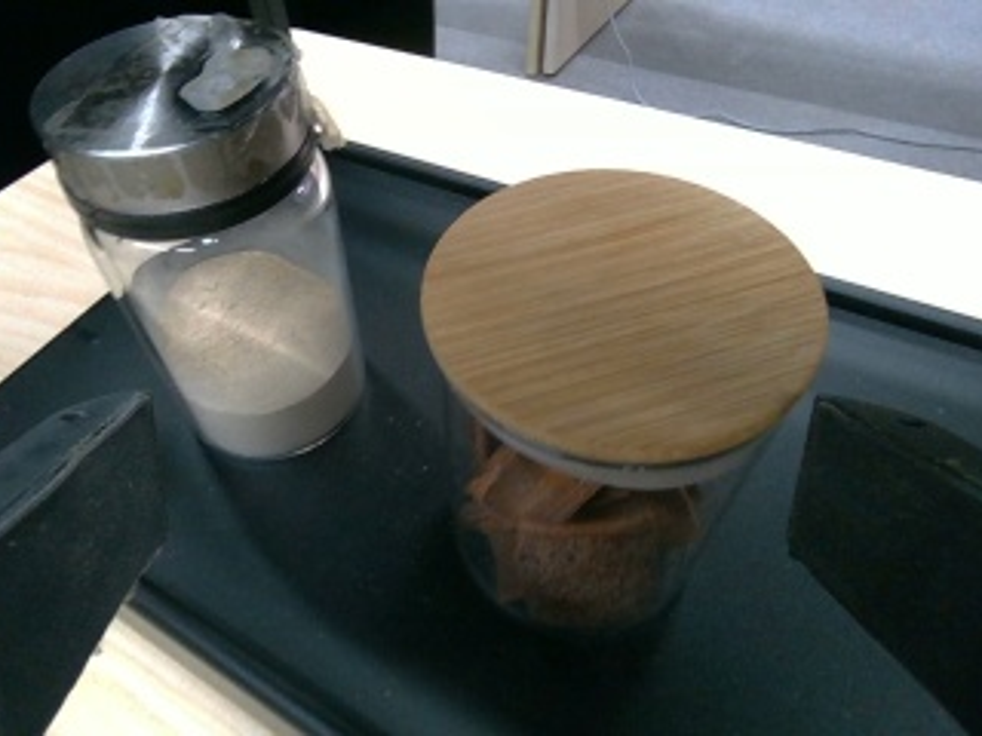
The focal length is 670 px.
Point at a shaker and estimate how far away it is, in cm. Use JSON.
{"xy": [207, 231], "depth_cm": 13.4}
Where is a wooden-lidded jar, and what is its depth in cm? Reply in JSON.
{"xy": [603, 446], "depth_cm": 9.7}
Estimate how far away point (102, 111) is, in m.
0.128
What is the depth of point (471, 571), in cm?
17.2
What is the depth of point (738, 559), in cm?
17.2
